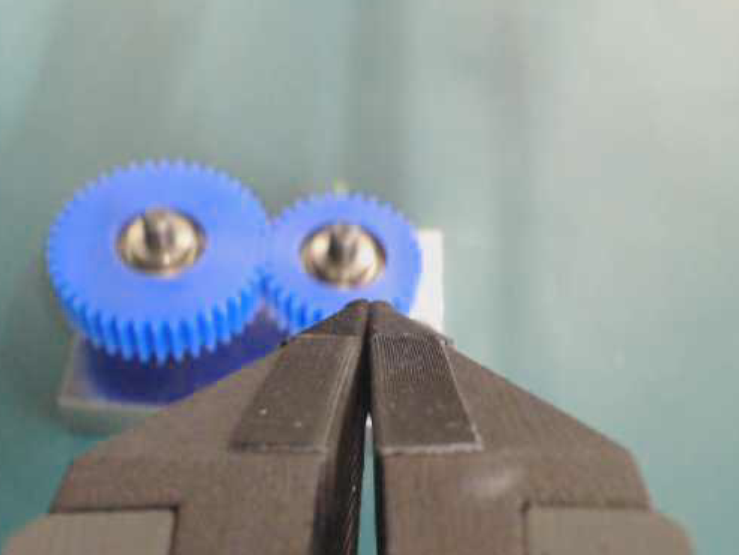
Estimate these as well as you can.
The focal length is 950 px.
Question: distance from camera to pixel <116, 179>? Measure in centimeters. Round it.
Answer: 37

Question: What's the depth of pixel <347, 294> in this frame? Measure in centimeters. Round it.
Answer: 34

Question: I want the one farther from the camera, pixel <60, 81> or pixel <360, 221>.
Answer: pixel <60, 81>

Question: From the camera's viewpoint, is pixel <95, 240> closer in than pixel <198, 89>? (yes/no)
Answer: Yes

